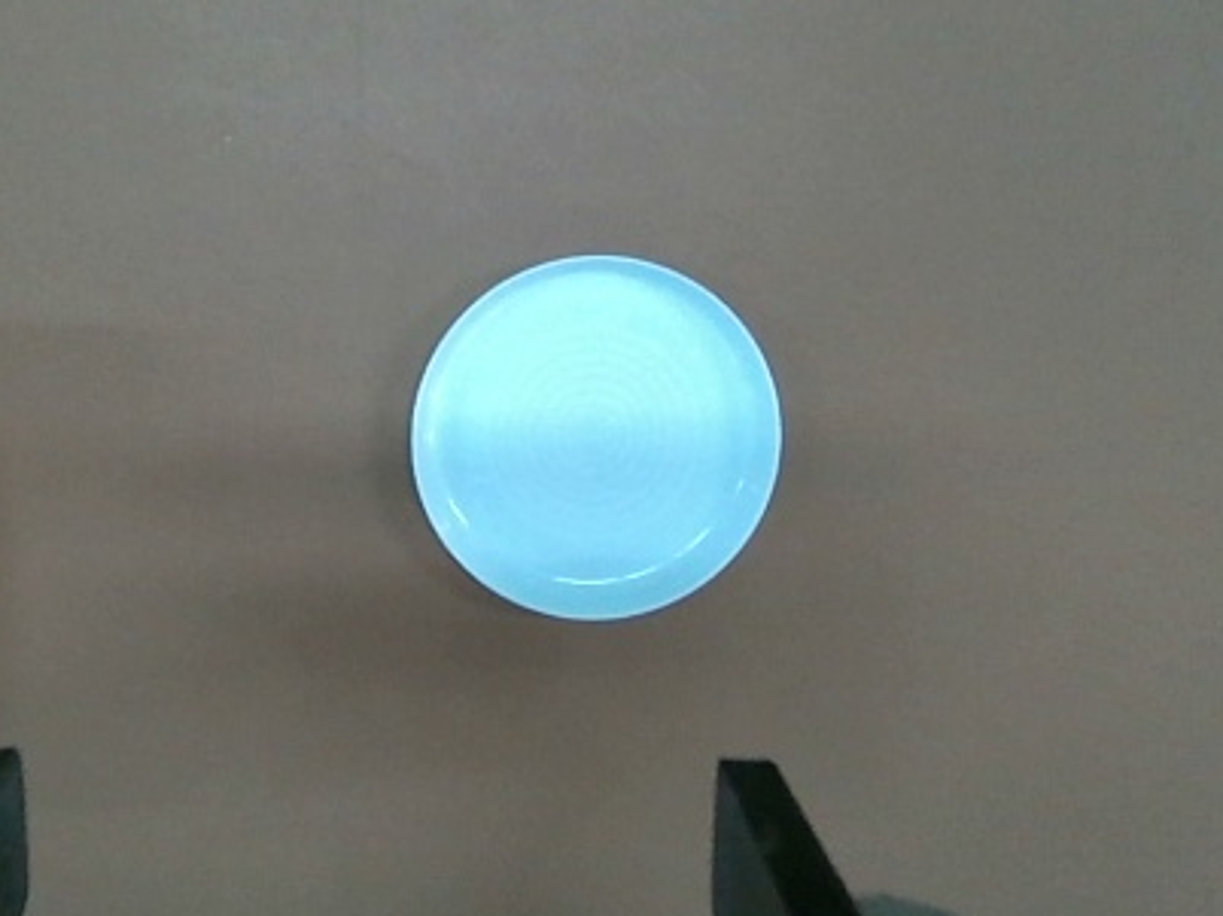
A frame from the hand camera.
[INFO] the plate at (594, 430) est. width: 18 cm
